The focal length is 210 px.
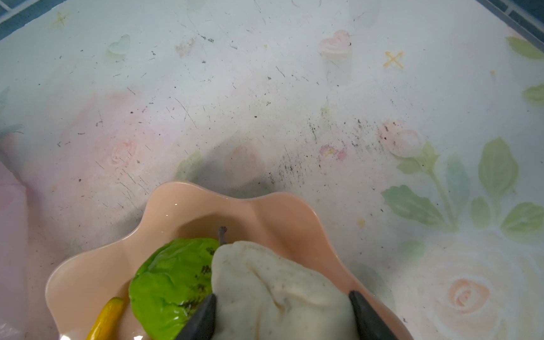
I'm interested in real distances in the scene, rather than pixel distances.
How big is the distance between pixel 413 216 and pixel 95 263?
10.49 inches

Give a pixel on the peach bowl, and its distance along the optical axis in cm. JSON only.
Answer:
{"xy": [183, 194], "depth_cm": 16.7}

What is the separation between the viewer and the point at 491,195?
7.15 inches

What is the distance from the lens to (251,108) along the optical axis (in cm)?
25.3

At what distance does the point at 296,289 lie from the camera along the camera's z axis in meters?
0.085

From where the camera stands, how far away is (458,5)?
0.816 feet

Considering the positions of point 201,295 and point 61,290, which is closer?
point 201,295

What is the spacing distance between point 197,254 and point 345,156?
6.26 inches

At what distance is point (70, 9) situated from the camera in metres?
0.367

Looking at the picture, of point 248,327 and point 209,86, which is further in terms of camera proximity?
point 209,86

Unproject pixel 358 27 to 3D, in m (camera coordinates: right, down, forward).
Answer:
(0.105, -0.161, 0.262)

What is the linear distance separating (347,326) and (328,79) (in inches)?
9.10

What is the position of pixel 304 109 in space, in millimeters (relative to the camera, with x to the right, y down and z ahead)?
(37, -62, 240)

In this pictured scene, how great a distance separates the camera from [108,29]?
33.8 centimetres

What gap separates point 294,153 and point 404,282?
148 mm

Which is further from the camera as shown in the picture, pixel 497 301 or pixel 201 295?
pixel 497 301

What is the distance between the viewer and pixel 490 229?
174 millimetres

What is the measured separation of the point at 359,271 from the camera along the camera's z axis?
0.595 ft
